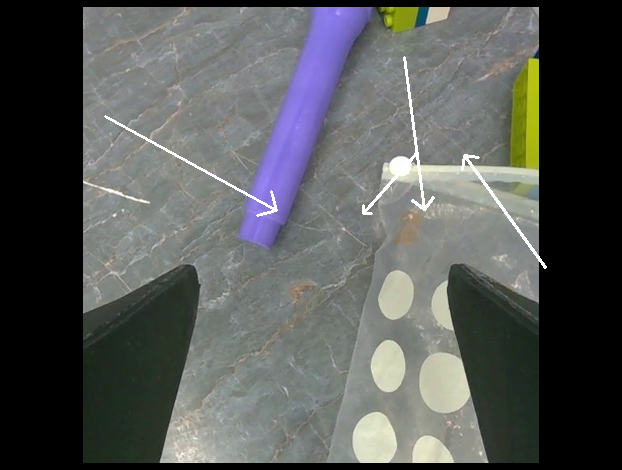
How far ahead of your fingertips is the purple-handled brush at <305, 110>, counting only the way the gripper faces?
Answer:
17.8 centimeters
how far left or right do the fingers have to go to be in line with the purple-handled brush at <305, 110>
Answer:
Left 1.4 centimeters
